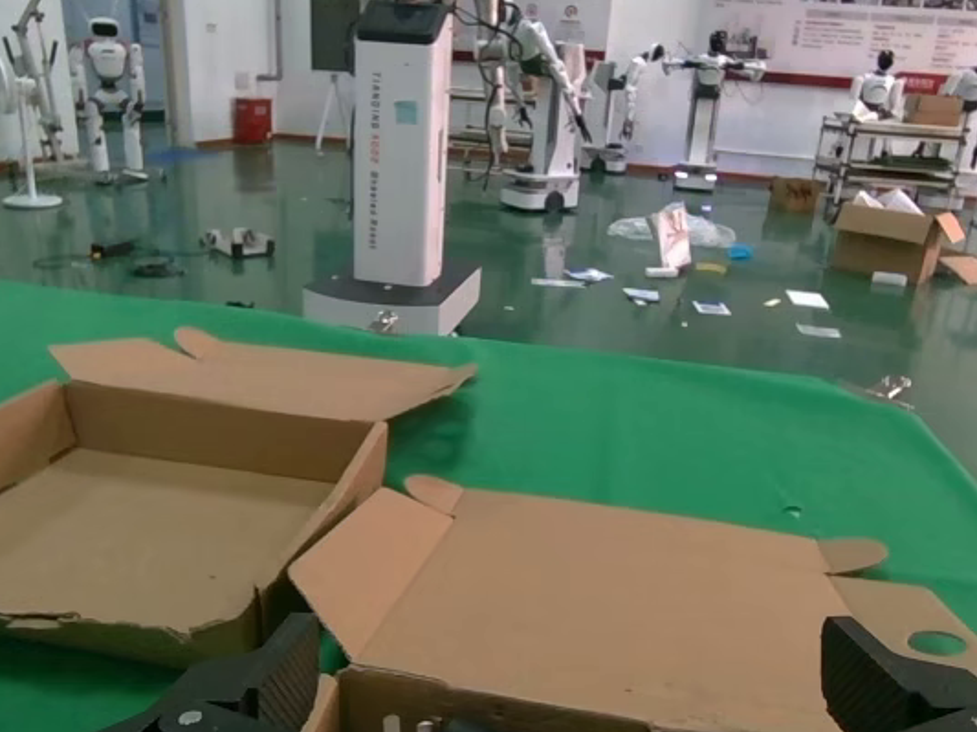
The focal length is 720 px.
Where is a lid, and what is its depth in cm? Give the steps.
Position in the image: (110, 362)
Opposite edges: (56, 346), (439, 397)
Size in the image = sqrt((439 - 56)^2 + (397 - 346)^2) = 386 px
True size ≈ 30.7 cm
Distance from the camera = focal length * true size / size in the image = 720 * 30.7 / 386 = 57.3 cm
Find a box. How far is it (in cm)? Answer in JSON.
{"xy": [121, 512], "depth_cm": 45.7}
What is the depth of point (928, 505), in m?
0.538
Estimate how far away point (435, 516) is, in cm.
44.8
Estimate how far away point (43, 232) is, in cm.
415.3
